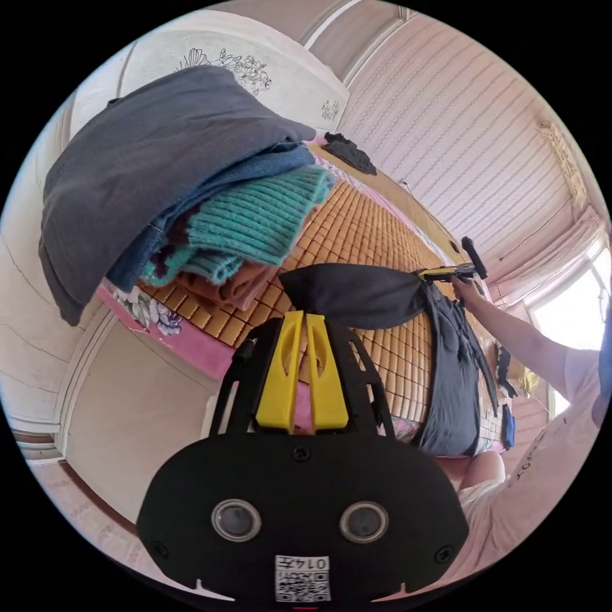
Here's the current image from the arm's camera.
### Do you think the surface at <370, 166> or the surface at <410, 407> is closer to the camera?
the surface at <410, 407>

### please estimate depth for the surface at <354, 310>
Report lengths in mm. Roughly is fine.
about 392 millimeters

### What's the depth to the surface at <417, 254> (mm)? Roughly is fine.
about 777 millimeters

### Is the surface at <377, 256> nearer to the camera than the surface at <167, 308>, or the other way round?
the surface at <167, 308>

